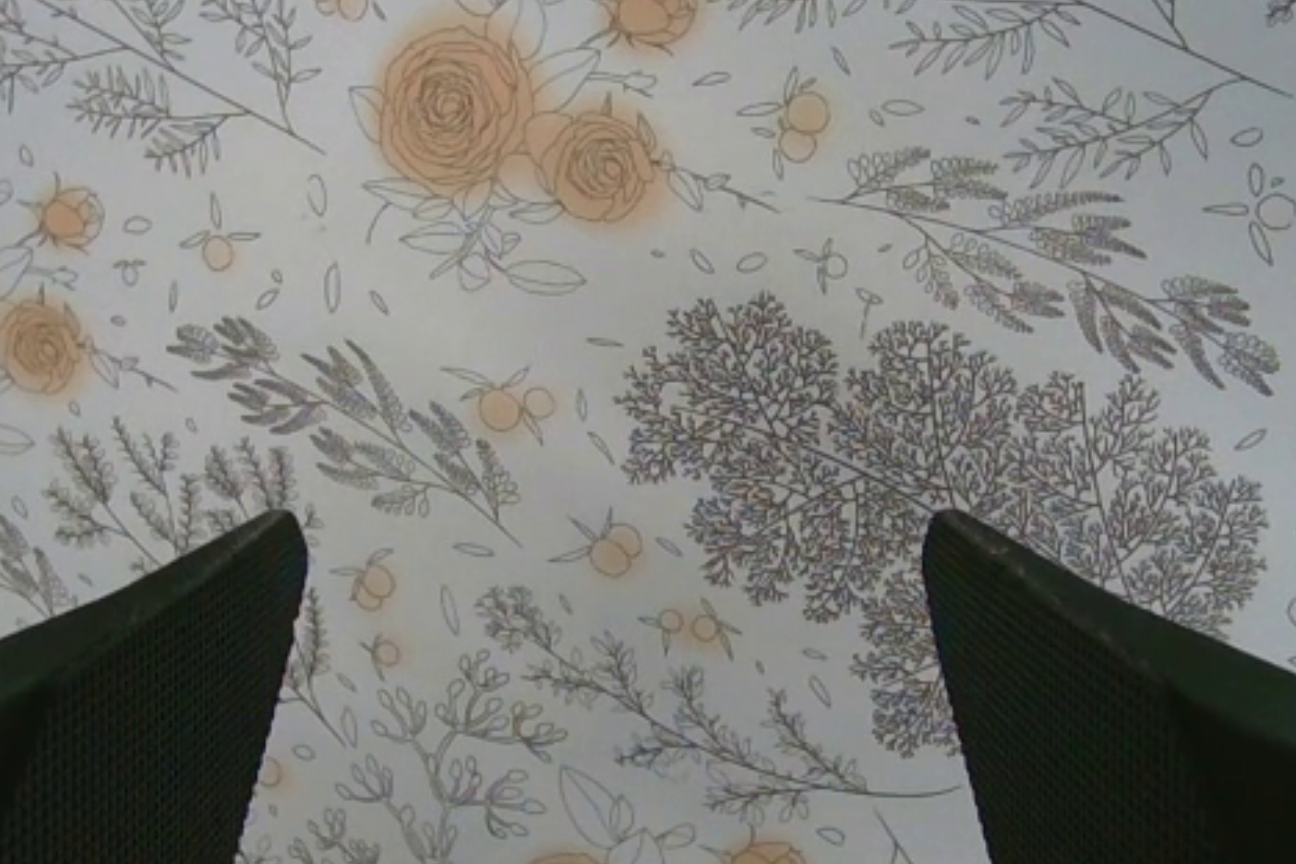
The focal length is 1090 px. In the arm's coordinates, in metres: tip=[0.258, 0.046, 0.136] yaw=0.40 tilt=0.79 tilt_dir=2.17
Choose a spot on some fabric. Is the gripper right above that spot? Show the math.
Fabric: at (605, 162)
Going straight down, the gripper lands at: (721, 421)
Gap right in the picture ~ -0.029 m
Gap up in the picture ~ 0.064 m
Picture right, in the arm's axes = (cos(yaw), sin(yaw)) = (cos(0.40), sin(0.40)) = (0.921, 0.389)
Picture up, in the arm's axes = (-sin(yaw), cos(yaw)) = (-0.389, 0.921)
Move = gap right * picture right + gap up * picture up = -0.029 * (0.921, 0.389) + 0.064 * (-0.389, 0.921) = (-0.052, 0.048) m
Target = tip + move = (0.258, 0.046) + (-0.052, 0.048) = (0.206, 0.094) m
Length of the move = sqrt((-0.052)**2 + 0.048**2) = 0.071 m
Lined up (within 0.02 m)? 0.071 >= 0.02, so no
